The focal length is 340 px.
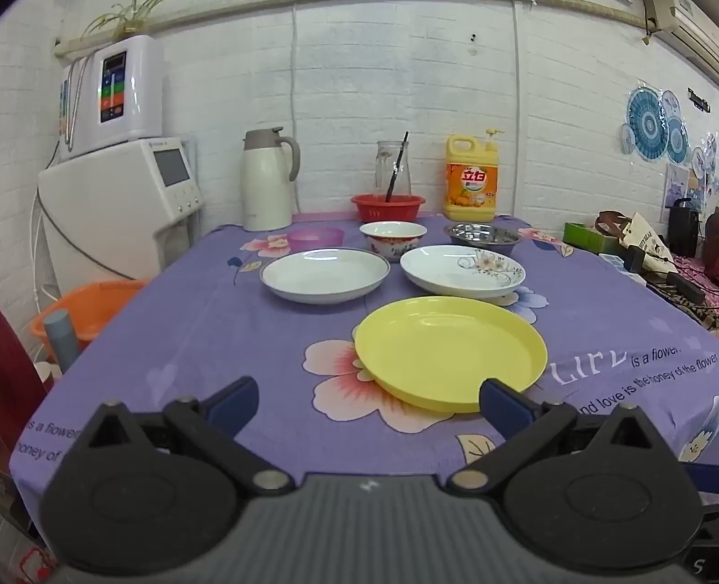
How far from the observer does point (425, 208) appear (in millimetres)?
961

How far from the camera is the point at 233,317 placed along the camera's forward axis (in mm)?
392

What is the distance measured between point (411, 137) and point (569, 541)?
97.2 centimetres

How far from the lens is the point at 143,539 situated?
0.118ft

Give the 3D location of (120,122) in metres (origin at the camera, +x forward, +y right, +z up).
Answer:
(0.582, -0.573, 0.403)

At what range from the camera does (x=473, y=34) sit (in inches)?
29.49

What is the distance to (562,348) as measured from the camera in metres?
0.31

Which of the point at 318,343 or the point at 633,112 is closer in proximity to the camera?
the point at 318,343

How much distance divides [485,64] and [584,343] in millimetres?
883

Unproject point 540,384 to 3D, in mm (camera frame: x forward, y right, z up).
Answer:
(262, 159, -81)

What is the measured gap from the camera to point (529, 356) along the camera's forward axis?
0.959 feet

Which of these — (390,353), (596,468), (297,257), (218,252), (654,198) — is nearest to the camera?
(596,468)

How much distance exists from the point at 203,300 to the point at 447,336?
0.32 m

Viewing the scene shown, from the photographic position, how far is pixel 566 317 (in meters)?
0.37

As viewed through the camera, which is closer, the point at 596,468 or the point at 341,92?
the point at 596,468

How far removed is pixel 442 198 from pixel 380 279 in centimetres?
63.6

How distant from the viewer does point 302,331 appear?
36.3 centimetres

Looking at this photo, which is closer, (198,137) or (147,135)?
(147,135)

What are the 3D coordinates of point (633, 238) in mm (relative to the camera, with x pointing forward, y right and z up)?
(809, 864, 175)

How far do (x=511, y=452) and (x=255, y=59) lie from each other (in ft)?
3.33

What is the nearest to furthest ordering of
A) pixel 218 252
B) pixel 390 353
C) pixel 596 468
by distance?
pixel 596 468
pixel 390 353
pixel 218 252

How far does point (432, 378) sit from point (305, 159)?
0.77 meters

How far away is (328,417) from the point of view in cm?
24.6
